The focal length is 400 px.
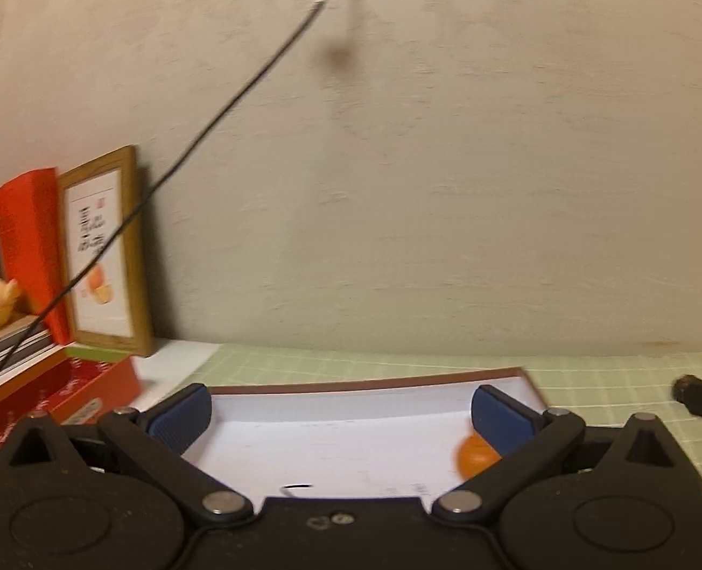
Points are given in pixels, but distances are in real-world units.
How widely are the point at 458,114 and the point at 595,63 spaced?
0.191 metres

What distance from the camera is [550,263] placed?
17.90 inches

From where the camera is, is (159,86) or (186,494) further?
(159,86)

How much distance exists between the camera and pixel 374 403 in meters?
0.388

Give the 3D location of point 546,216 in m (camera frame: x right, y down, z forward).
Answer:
(0.236, -0.083, 0.441)

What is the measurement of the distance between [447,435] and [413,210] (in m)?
0.272

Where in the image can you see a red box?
[47,401]

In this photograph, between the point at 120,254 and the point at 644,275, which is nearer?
the point at 644,275

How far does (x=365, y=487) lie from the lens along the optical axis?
301 mm

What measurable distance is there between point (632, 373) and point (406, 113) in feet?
1.377

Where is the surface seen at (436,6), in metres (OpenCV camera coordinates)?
(0.106, -0.342, 0.399)

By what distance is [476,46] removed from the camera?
402mm

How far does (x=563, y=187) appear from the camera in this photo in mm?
423

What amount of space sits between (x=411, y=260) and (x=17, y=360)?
762 mm

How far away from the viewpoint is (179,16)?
1.628 ft

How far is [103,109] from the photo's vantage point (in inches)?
23.44

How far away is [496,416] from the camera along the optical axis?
0.118m

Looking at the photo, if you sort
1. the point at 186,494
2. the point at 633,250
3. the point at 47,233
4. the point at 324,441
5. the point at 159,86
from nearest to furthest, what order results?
1. the point at 186,494
2. the point at 324,441
3. the point at 633,250
4. the point at 159,86
5. the point at 47,233
